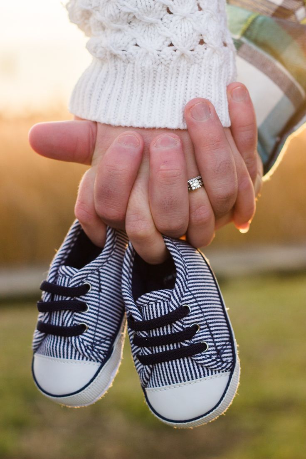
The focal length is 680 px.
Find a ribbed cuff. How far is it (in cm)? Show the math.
Position in the image: (153, 89)
Opposite edges: (70, 100), (234, 78)
Size in the image = sqrt((234 - 70)^2 + (100 - 78)^2) = 165 px
True size: about 8.4 cm
Distance from the camera = focal length * true size / size in the image = 680 * 8.4 / 165 = 34.6 cm
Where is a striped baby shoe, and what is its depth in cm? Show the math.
Position in the image: (180, 336)
Opposite edges: (164, 238), (200, 424)
Size in the image = sqrt((200 - 164)^2 + (424 - 238)^2) = 189 px
True size: about 9.7 cm
Distance from the camera = focal length * true size / size in the image = 680 * 9.7 / 189 = 34.9 cm
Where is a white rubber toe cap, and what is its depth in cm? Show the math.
Position in the image: (187, 397)
Opposite edges: (151, 406), (227, 384)
Size in the image = sqrt((227 - 151)^2 + (406 - 384)^2) = 79 px
True size: about 4.0 cm
Distance from the camera = focal length * true size / size in the image = 680 * 4.0 / 79 = 34.4 cm
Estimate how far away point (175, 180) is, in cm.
33.2
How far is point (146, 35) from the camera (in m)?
0.341
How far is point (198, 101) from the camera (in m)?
0.337
